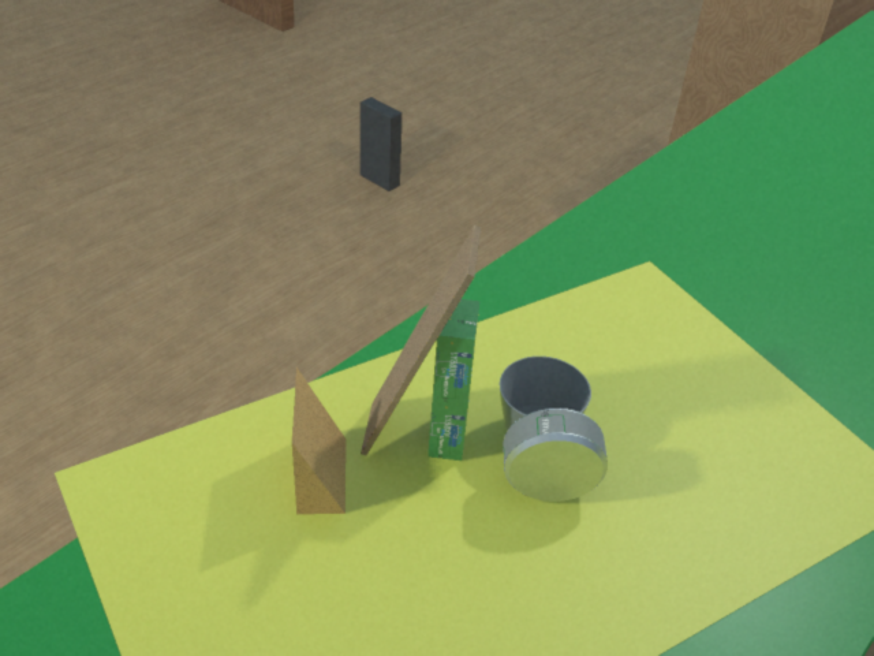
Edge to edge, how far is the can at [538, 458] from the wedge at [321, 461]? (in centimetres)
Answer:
14 centimeters
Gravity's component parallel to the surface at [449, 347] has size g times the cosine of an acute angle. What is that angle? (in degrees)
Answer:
0 degrees
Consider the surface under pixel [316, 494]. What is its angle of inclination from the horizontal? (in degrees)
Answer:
90 degrees
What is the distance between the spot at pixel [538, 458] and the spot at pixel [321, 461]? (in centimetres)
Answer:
18 centimeters
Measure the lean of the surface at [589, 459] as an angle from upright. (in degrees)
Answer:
0 degrees
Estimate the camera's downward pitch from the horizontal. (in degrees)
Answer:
41 degrees
